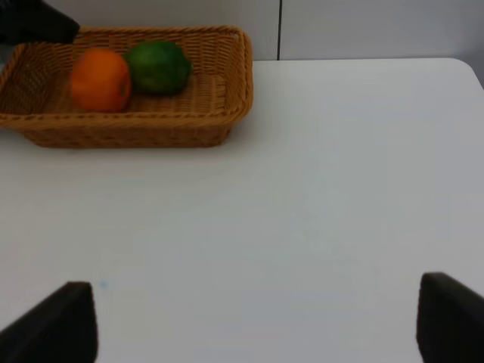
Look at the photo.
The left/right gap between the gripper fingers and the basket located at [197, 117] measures 0.041 m to the left.
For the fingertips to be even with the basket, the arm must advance 0.395 m.
